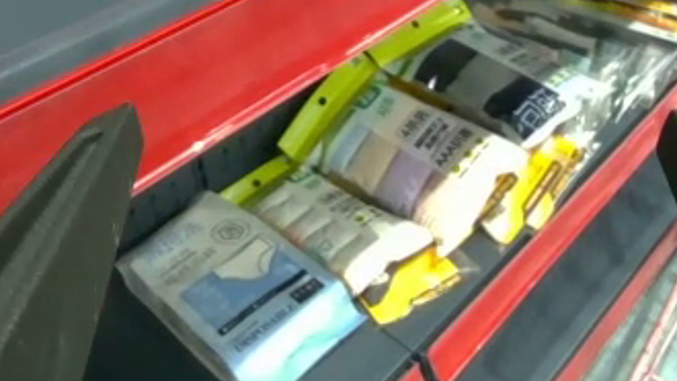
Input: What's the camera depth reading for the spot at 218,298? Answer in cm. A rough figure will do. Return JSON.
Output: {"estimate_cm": 56}
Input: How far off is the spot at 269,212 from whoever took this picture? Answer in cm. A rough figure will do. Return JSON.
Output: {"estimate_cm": 65}
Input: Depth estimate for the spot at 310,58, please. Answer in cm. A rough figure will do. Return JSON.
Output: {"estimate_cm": 24}
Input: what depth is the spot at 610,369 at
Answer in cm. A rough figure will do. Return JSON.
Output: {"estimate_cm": 106}
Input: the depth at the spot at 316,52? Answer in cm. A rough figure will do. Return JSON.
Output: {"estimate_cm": 24}
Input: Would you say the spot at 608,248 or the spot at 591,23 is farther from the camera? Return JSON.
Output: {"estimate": "spot at 608,248"}
